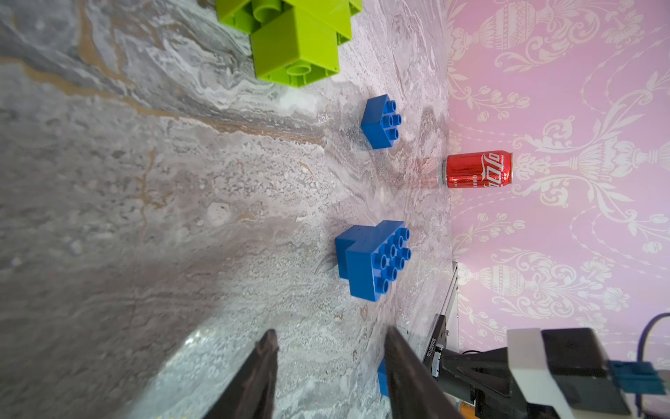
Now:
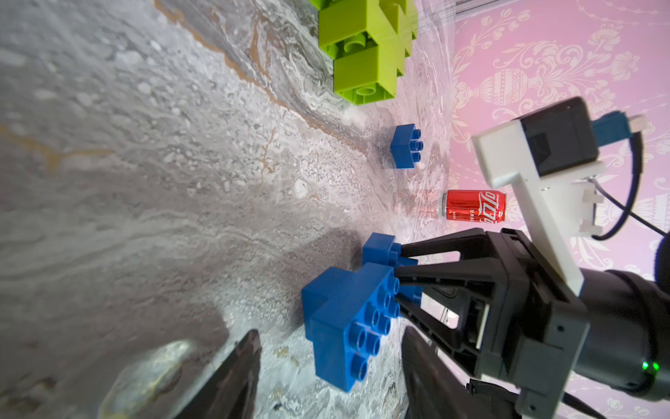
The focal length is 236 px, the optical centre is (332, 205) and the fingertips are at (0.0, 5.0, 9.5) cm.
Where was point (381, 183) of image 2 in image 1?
[351, 172]
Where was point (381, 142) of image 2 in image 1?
[346, 124]
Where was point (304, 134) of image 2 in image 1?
[213, 143]
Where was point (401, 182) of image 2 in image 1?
[382, 163]
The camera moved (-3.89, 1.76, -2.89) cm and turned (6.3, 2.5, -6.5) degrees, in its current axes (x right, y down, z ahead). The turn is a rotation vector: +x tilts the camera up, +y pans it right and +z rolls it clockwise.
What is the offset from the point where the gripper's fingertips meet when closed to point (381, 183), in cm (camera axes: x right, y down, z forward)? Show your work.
Same point in image 1: (351, 172)
Lens distortion: small
Corrected for the turn = (351, 172) rotated by (-6.3, -2.5, 6.5) degrees = (343, 200)
Disparity in x = 343 - 381 = -38 px
Pixels from centre = 343 - 332 = 11 px
Depth = (focal length · move right - pixels from centre · move ahead) / disparity = (236 · (-3.89) - 11 · (-2.89)) / (-38) = (-918.04 - (-31.79)) / (-38) = -886.25 / (-38) = 23.3 cm
Right of the camera = (x - centre x) · depth / focal length = (381 - 332) · 23.3 / 236 = 4.8 cm
Down from the camera = (y - centre y) · depth / focal length = (183 - 205) · 23.3 / 236 = -2.2 cm
From the fingertips = (right, down, depth) - fingertips = (4.8, -2.2, 23.3) - (0.0, 5.0, 9.5) = (4.8, -7.2, 13.8) cm
If I closed now, would that point be between the fingertips? no
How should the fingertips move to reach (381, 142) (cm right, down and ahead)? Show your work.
Same point in image 1: (346, 124)
Lens distortion: small
Corrected for the turn = (346, 124) rotated by (-6.3, -2.5, 6.5) degrees = (343, 154)
Disparity in x = 343 - 381 = -38 px
Pixels from centre = 343 - 332 = 11 px
Depth = (focal length · move right - pixels from centre · move ahead) / disparity = (236 · (-3.89) - 11 · (-2.89)) / (-38) = (-918.04 - (-31.79)) / (-38) = -886.25 / (-38) = 23.3 cm
Right of the camera ≈ 4.9 cm
Down from the camera ≈ -5.9 cm
From the fingertips = (right, down, depth) - fingertips = (4.9, -5.9, 23.3) - (0.0, 5.0, 9.5) = (4.9, -10.9, 13.8) cm
If I closed now, would that point be between the fingertips? no
